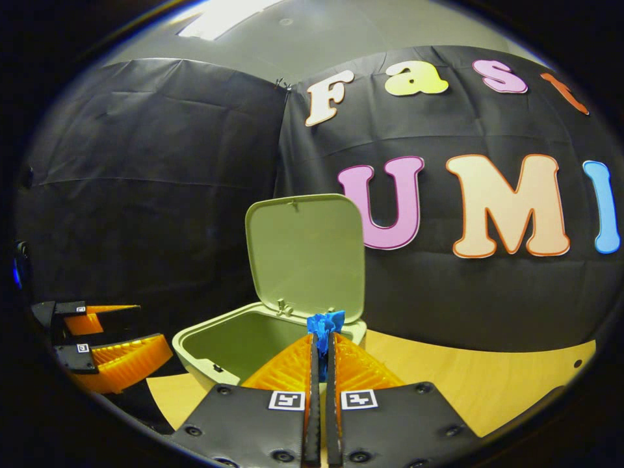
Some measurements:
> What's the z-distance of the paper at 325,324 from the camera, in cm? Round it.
around 14 centimeters
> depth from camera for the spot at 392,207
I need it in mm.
around 596 millimeters
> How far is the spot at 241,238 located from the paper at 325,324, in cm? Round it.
around 79 centimeters
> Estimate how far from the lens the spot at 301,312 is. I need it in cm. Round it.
around 31 centimeters
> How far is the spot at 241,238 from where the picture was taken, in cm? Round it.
around 86 centimeters
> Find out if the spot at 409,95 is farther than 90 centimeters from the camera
no
